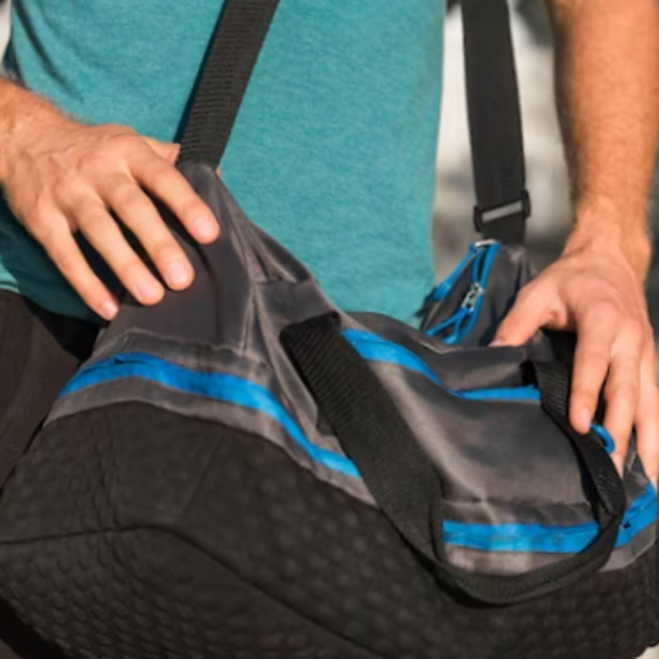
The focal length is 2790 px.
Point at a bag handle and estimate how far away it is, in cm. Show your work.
Location: (422, 480)
Edges: (280, 339), (599, 569)
Size in the image = √((599 - 280)² + (569 - 339)²) = 393 px
Physical size ≈ 28.0 cm
Depth = focal length · physical size / size in the image = 2790 · 28.0 / 393 = 198.8 cm
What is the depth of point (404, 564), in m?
1.956
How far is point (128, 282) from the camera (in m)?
1.992
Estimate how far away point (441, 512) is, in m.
1.971
